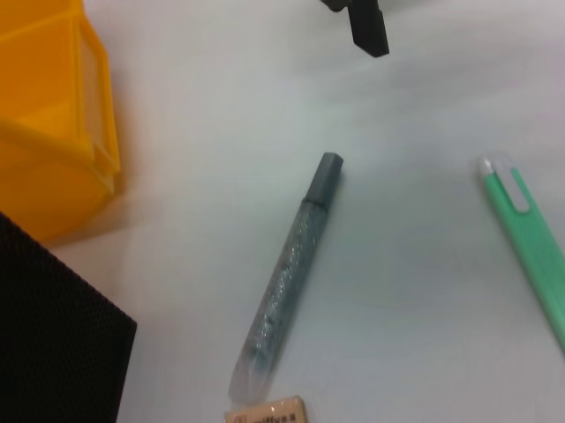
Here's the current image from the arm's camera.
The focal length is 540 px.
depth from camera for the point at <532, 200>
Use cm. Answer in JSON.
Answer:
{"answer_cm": 23.8}
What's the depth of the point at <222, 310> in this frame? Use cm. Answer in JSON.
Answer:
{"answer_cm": 25.8}
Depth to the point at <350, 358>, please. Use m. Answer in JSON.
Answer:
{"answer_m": 0.231}
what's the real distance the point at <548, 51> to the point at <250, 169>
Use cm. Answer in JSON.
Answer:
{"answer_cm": 17.6}
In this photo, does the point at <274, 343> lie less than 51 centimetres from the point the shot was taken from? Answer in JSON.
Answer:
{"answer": true}
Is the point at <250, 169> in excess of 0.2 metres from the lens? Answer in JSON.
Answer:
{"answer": true}
